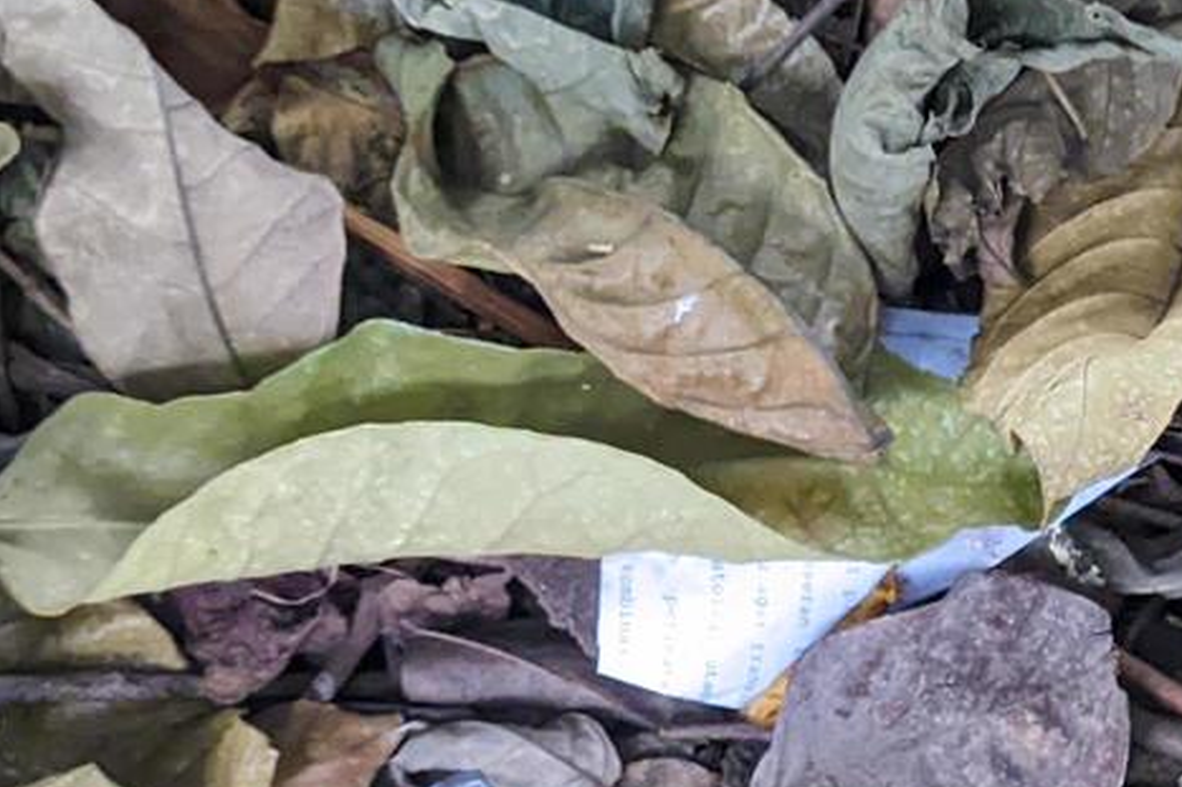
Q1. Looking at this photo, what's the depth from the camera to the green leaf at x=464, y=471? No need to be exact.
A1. around 42 cm

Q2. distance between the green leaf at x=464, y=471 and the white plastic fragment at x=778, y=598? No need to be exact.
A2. around 6 cm

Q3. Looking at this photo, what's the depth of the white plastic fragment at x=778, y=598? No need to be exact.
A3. around 46 cm

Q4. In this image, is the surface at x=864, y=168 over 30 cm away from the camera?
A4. yes

